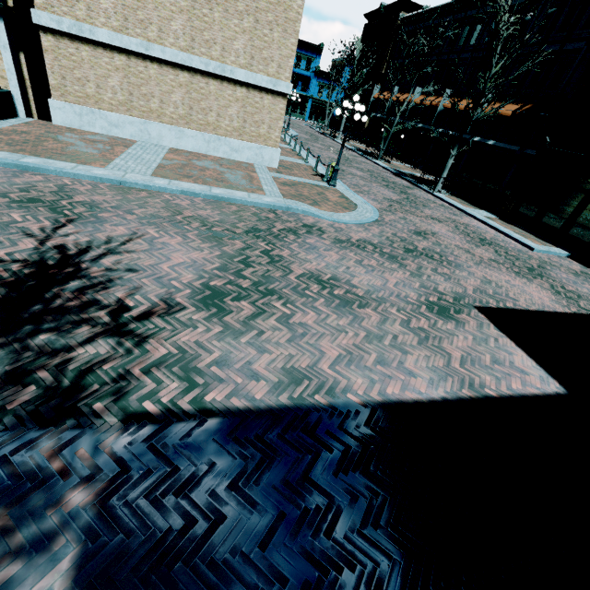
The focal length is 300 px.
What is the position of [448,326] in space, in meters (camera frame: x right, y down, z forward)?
(3.21, 0.67, 6.18)

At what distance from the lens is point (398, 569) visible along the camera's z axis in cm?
261

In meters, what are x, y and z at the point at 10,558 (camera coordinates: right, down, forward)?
(-2.06, 1.91, 2.14)

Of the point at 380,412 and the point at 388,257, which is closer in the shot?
the point at 380,412

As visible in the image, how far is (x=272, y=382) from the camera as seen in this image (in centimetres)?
397

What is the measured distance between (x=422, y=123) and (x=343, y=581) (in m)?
36.8

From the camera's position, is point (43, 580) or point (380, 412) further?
point (380, 412)

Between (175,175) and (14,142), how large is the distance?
15.6ft

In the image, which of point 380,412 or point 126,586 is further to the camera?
point 380,412

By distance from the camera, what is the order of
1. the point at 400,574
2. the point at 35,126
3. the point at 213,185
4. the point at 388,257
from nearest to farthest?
the point at 400,574 < the point at 388,257 < the point at 213,185 < the point at 35,126

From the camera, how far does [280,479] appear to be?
2990 millimetres

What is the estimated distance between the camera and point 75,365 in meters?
3.51

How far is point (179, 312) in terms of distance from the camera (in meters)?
4.69

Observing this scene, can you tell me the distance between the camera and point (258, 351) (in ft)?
14.3

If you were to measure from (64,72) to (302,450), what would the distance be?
51.5 feet

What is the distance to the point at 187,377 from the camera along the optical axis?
3.73 metres

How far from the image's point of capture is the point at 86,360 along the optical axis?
360 cm

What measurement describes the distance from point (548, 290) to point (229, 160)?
13395 mm

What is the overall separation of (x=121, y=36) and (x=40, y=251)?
1069 centimetres

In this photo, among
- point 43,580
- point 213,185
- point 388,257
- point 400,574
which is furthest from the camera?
point 213,185

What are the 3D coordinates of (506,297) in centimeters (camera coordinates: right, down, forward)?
(587, 6, 818)

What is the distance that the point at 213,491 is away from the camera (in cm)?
277

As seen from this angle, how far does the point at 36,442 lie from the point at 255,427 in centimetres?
208
